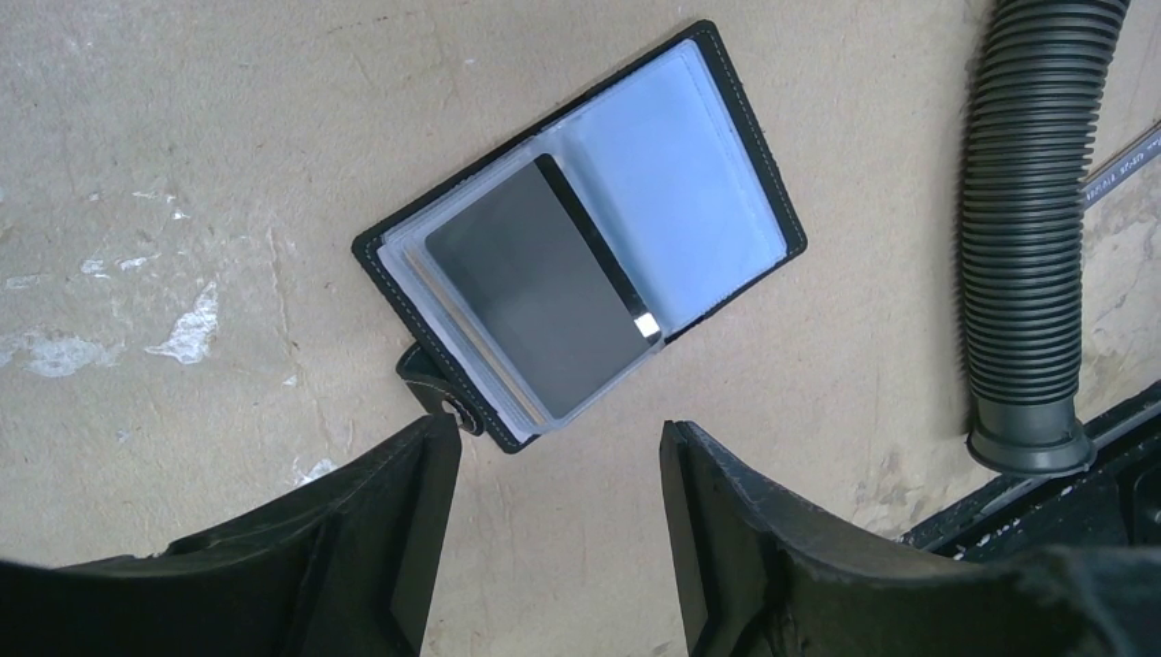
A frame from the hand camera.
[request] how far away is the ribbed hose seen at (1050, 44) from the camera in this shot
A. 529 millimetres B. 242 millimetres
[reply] B.
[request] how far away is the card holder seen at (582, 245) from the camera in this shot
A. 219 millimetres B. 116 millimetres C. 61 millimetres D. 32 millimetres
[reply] A.
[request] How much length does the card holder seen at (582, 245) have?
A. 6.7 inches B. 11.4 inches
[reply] A.
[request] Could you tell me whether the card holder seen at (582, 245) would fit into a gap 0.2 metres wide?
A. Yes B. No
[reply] A.
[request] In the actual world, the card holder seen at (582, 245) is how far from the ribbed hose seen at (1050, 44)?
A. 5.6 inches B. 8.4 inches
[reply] B.
